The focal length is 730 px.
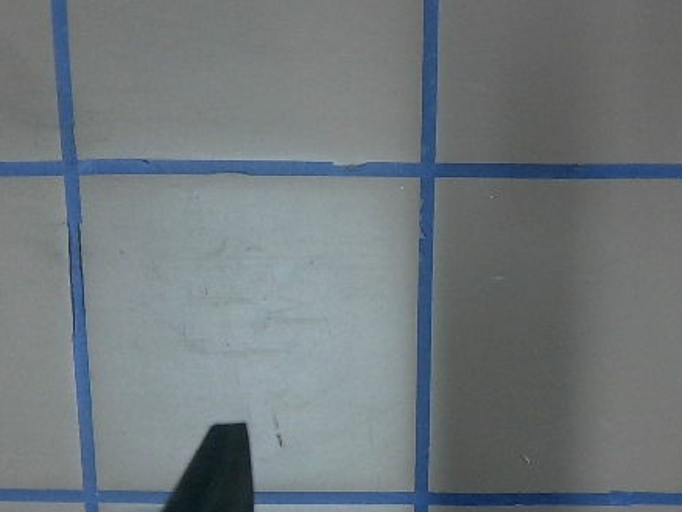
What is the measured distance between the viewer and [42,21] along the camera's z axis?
49.2 cm

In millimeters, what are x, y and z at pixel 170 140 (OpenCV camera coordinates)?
(-112, -76, 496)

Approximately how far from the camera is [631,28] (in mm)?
457

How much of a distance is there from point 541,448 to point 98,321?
32.1 centimetres

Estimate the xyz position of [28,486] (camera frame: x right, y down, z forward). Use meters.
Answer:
(-0.222, 0.165, 0.545)

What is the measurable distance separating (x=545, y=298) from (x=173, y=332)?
10.13 inches

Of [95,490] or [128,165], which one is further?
[95,490]

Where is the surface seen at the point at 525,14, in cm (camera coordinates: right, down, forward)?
(11.9, -15.6, 46.2)

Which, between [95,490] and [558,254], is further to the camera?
[95,490]

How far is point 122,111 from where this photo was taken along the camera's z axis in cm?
49.6

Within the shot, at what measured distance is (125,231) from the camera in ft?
1.668

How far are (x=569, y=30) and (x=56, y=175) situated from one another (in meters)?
0.351

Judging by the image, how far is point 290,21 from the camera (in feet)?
1.564

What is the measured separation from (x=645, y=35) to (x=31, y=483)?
0.525 meters

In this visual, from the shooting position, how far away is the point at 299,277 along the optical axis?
503mm

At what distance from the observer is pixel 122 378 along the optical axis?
1.723 ft

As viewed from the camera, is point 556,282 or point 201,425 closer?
point 556,282

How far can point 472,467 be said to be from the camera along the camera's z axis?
513 mm

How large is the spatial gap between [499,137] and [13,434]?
398 mm

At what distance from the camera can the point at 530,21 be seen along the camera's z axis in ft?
1.517

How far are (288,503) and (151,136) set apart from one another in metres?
0.273
